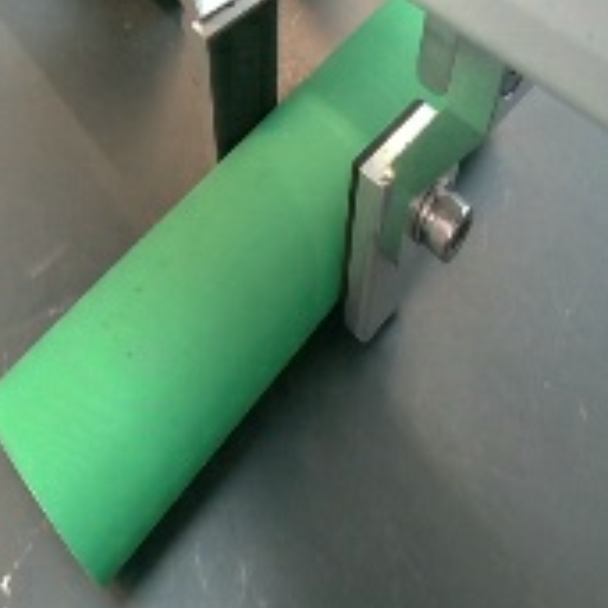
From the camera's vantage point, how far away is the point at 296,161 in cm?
13.6

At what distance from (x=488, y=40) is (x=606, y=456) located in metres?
0.093

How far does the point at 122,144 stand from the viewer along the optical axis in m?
0.171

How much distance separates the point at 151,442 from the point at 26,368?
30 mm

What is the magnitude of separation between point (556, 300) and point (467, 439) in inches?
1.63

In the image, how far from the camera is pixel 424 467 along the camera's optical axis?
13.1 centimetres

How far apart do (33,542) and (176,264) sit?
5.7 cm

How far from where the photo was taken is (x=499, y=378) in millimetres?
142

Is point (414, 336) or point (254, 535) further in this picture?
point (414, 336)

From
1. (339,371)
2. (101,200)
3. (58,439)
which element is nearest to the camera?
(58,439)

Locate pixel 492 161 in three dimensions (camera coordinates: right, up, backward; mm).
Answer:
(57, 32, -172)

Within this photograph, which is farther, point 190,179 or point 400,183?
point 190,179

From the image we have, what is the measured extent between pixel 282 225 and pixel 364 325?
0.028 m

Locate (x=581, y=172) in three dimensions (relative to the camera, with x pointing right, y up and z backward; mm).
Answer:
(83, 29, -171)

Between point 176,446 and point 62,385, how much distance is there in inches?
0.99

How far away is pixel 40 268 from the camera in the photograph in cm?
15.1

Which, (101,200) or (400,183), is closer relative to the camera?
(400,183)

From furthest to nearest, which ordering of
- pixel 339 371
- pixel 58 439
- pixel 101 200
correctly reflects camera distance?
pixel 101 200 → pixel 339 371 → pixel 58 439

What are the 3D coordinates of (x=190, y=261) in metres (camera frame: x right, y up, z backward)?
(-0.025, 0.007, -0.123)

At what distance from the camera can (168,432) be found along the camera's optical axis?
0.115m

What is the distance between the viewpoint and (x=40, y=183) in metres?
0.164

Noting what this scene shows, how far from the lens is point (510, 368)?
143 mm

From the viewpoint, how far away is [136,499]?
11.3cm
